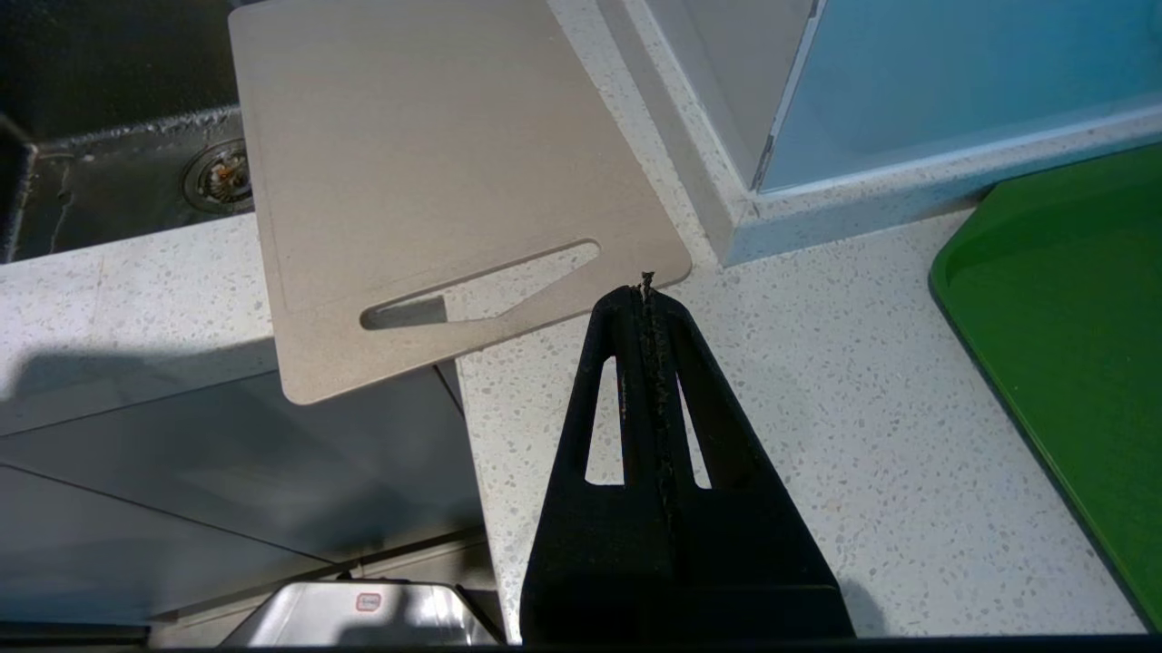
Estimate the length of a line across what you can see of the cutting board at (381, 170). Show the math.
Real span ≈ 24.4 cm
Opposite edges: (257, 211), (601, 99)
Span in the image = √((601 - 257)² + (211 - 99)²) = 362 px
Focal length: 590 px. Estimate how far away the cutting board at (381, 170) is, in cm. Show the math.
Distance = focal length · real span / span in the image = 590 · 24.4 / 362 = 39.8 cm
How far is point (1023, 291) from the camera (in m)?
0.347
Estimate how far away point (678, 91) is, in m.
0.352
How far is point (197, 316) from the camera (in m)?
0.349
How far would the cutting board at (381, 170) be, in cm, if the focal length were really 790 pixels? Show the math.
Distance = focal length · real span / span in the image = 790 · 24.4 / 362 = 53.2 cm
